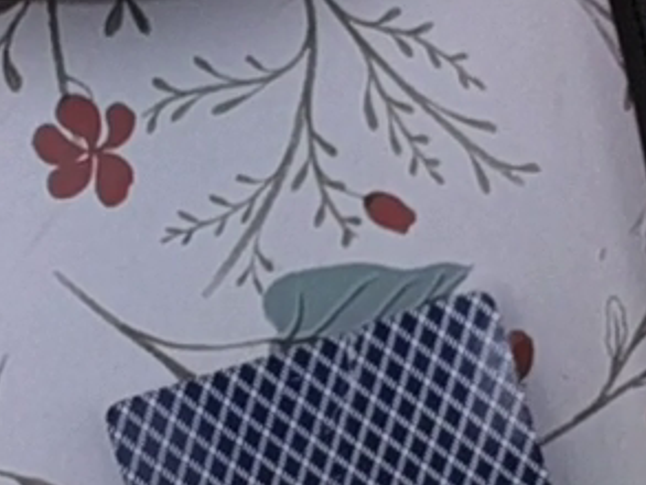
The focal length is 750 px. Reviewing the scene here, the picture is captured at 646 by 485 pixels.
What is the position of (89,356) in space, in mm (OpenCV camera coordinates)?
(-36, 18, 111)

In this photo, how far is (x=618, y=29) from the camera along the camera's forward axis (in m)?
0.12

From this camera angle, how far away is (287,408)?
108 millimetres

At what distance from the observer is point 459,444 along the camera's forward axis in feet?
0.36

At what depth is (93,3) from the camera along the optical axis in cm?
12.0

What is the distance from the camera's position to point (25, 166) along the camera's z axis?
115 mm

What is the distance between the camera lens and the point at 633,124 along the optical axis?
0.410 feet

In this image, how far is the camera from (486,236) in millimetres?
119

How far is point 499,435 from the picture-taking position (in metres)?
0.11

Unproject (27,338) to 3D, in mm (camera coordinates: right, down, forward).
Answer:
(-46, 15, 111)

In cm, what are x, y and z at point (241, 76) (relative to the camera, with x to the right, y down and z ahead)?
(-1.3, -2.7, 12.0)

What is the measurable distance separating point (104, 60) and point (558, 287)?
83mm

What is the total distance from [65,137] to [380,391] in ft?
0.21

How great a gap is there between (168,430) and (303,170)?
0.04m

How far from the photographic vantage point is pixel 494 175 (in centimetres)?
12.1

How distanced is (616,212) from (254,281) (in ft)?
0.20

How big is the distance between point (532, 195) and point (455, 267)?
0.060 feet
